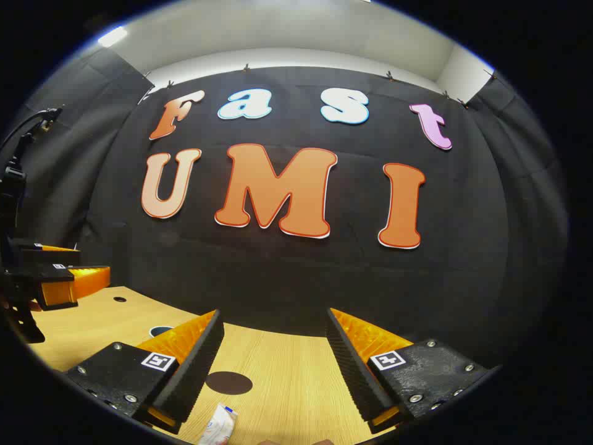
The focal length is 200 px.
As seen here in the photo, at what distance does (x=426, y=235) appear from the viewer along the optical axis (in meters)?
0.536

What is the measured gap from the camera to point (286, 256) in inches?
22.04

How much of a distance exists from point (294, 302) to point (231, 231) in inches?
12.25

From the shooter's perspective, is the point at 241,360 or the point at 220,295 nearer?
the point at 241,360

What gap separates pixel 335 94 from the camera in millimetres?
630

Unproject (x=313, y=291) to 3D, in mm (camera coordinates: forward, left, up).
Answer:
(543, -53, -226)

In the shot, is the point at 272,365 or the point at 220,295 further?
the point at 220,295

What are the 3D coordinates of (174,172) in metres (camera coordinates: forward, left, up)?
(0.620, 0.452, 0.219)

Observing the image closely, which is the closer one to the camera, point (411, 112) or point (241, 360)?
point (241, 360)

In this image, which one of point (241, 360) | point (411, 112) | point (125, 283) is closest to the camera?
point (241, 360)

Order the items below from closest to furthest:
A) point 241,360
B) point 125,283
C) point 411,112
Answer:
point 241,360 → point 125,283 → point 411,112

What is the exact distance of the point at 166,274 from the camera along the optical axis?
1.865 ft

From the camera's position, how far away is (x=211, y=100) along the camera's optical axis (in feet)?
2.158

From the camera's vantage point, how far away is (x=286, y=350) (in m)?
0.413

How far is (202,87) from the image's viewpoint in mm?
675

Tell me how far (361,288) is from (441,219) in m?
0.379

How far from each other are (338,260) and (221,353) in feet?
1.378

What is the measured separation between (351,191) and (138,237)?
796 mm

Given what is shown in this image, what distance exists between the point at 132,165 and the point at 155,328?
790mm

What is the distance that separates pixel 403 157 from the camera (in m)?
0.571

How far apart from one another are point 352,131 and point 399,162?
19.7 centimetres

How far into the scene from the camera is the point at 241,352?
1.199ft

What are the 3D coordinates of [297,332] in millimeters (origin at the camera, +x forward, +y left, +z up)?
(524, -13, -382)
